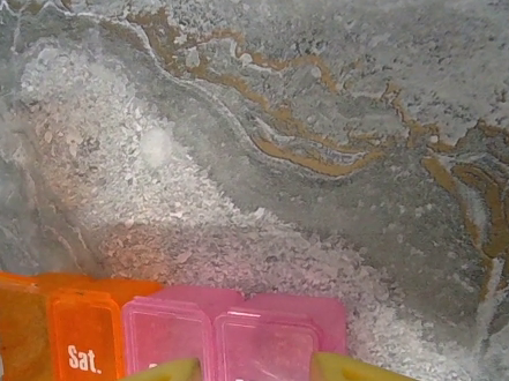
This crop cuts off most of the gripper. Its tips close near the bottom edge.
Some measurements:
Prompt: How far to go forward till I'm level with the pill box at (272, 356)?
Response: 0.8 centimeters

